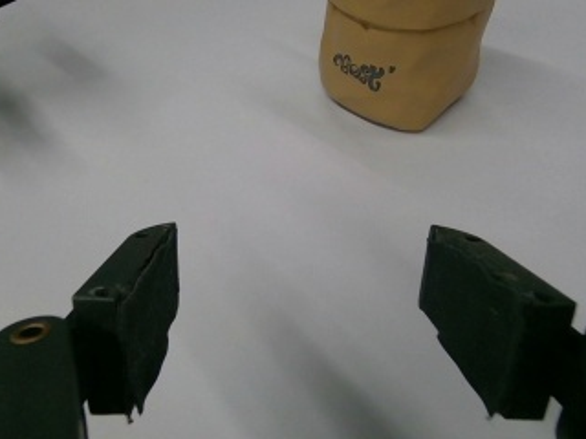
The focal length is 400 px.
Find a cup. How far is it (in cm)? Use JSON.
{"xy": [403, 53], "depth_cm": 18.2}
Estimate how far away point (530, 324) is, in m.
0.066
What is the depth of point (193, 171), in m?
0.232
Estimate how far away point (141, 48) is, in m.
0.340
